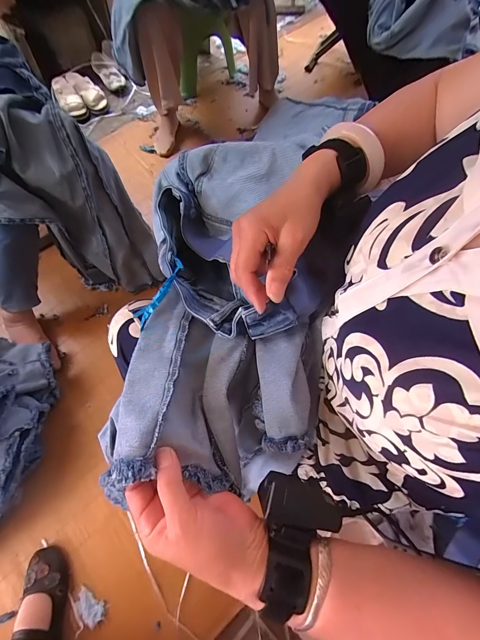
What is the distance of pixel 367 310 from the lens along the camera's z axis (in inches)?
9.33

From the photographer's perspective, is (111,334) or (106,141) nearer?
(111,334)

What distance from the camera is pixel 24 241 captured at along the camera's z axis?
2.076ft

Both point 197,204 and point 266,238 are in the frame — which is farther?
point 197,204

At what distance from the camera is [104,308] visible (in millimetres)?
923

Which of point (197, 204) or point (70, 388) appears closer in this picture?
point (197, 204)

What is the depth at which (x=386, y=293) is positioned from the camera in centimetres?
22.4

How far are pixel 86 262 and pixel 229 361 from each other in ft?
2.26

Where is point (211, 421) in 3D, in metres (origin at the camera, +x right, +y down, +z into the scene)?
(-0.029, 0.104, 0.309)

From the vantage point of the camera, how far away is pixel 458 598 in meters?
0.22

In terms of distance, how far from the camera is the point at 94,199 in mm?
637

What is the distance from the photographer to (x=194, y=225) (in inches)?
16.80

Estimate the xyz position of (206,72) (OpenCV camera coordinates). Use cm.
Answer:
(-15.5, -112.8, 137.1)

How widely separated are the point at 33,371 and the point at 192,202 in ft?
2.02

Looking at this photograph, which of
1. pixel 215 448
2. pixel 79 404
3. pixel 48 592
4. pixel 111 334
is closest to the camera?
pixel 215 448

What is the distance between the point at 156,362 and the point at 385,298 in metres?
0.23

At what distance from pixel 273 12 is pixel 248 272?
1.04 meters

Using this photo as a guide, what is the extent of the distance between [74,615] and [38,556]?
14.2 centimetres

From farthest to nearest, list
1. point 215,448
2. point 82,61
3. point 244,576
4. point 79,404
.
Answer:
1. point 82,61
2. point 79,404
3. point 215,448
4. point 244,576

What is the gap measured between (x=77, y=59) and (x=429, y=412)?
1.90 m

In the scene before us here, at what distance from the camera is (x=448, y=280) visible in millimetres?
188

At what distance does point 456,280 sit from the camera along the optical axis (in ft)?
0.60

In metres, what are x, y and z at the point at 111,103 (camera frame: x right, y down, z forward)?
(-0.568, -0.953, 1.325)
